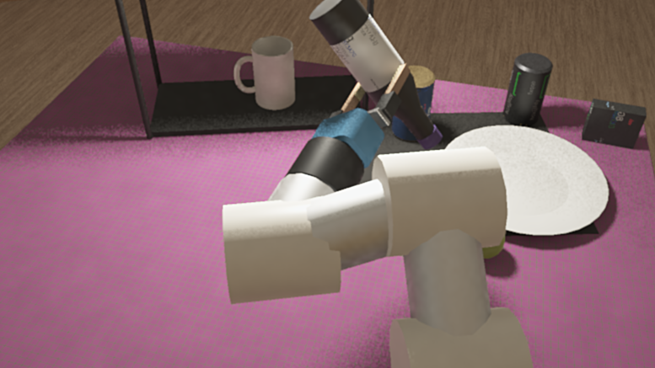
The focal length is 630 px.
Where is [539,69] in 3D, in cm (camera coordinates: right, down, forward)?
(36.5, -19.8, 107.7)

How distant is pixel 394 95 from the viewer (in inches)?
28.19

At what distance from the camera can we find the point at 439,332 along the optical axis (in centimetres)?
55.3

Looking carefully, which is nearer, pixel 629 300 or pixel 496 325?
pixel 496 325

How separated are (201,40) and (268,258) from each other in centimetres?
232.0

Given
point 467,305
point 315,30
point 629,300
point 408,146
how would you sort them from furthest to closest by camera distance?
point 315,30
point 408,146
point 629,300
point 467,305

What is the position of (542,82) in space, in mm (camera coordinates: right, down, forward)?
(376, -177, 1092)

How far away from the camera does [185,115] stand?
116.0 cm

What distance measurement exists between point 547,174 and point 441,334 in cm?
58.8

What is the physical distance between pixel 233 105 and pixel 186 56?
0.781 feet

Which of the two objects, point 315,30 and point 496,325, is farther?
point 315,30

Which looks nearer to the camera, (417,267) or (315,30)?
(417,267)

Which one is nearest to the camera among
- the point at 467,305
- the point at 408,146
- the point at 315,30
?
the point at 467,305

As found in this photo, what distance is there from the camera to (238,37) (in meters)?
2.753

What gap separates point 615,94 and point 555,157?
157.1 cm

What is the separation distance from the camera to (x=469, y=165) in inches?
22.49

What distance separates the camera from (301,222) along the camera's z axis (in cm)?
58.9

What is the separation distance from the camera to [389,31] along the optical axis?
2800mm

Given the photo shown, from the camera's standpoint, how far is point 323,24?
2.403ft

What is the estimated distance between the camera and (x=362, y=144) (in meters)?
0.682

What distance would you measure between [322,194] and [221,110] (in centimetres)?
59.3

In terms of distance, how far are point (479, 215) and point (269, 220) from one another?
0.192 meters

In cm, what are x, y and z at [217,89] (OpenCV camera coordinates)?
(-21.5, -18.4, 122.4)
